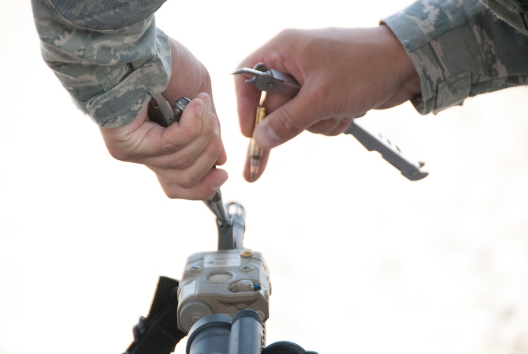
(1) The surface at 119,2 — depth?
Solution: approximately 0.653 m
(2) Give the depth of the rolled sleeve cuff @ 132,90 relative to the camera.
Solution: approximately 0.731 m
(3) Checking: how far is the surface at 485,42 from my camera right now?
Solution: approximately 0.763 m
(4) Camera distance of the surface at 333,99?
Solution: approximately 0.733 m
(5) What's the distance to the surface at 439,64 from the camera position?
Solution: approximately 0.766 m
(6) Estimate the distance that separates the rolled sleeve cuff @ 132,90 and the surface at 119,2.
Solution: approximately 0.097 m
